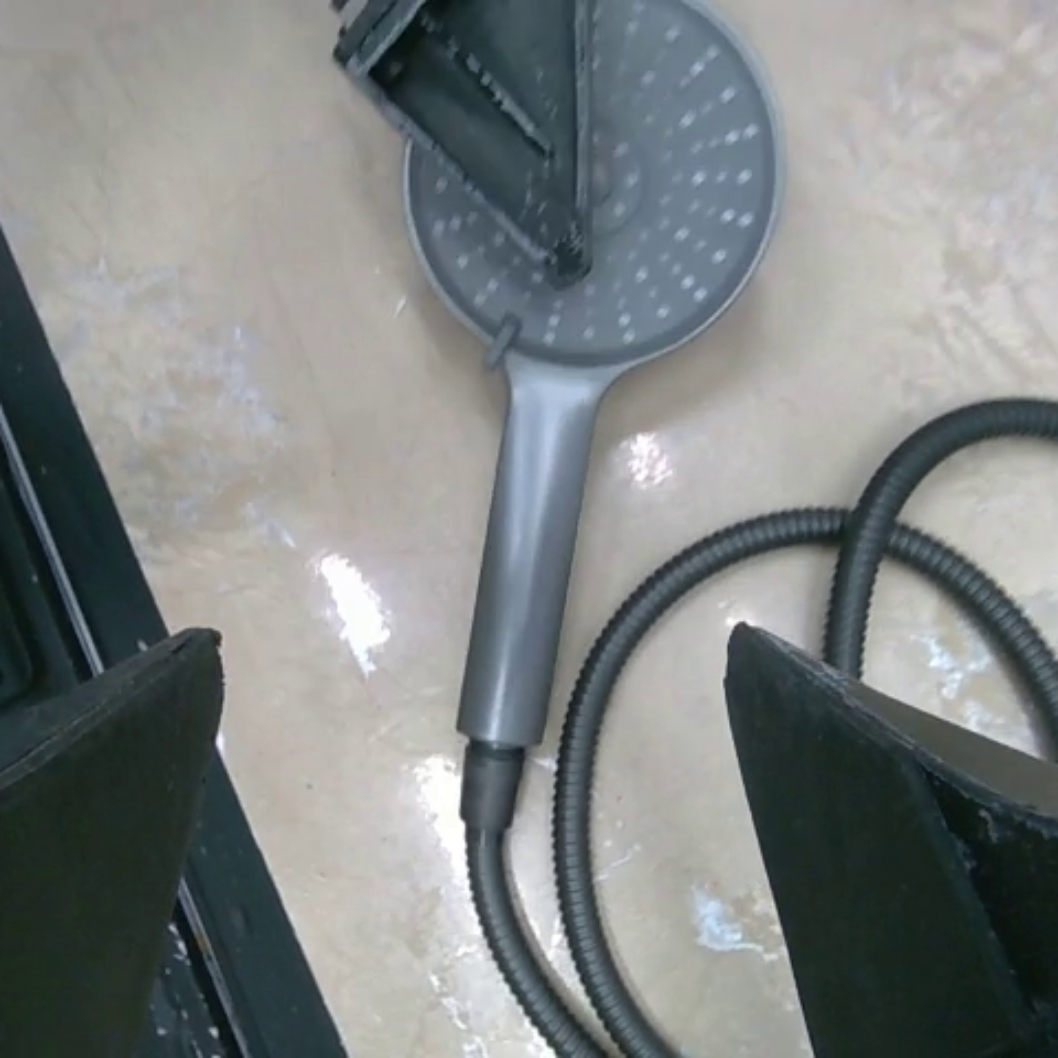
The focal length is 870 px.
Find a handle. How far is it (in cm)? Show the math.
Position in the image: (536, 505)
Edges: (495, 744), (559, 366)
Size in pixels = sqrt((559 - 495)^2 + (744 - 366)^2) = 383 px
Real size ≈ 13.3 cm
Depth = focal length * real size / size in pixels = 870 * 13.3 / 383 = 30.2 cm
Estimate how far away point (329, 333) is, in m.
0.353
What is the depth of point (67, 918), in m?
0.094
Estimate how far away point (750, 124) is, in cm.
28.6
